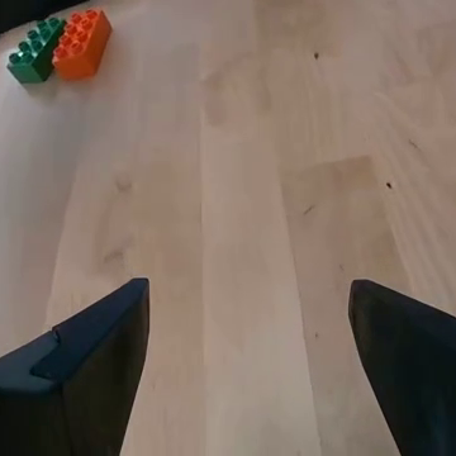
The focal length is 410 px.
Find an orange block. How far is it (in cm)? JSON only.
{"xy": [82, 39], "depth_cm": 34.2}
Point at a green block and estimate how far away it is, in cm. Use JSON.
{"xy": [29, 65], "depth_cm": 35.3}
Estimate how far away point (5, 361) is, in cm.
6.5
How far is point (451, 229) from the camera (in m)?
0.184
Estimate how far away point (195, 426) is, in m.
0.174
